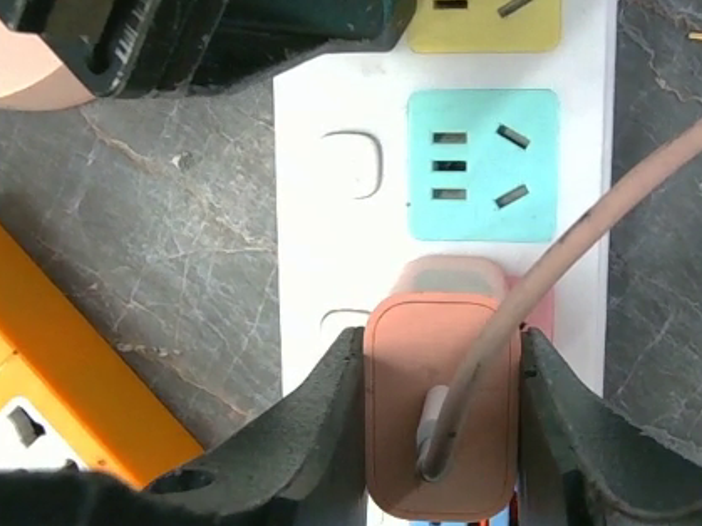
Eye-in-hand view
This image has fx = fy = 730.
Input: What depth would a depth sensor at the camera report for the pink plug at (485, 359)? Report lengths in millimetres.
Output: 121 mm
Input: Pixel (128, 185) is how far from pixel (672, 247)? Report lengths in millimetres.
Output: 154 mm
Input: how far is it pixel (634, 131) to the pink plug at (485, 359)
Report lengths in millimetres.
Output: 91 mm
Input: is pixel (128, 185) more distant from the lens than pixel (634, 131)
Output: yes
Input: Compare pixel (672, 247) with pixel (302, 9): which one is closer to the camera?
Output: pixel (302, 9)
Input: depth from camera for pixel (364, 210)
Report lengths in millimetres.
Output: 170 mm
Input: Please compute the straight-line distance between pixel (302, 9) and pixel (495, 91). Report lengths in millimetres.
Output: 51 mm
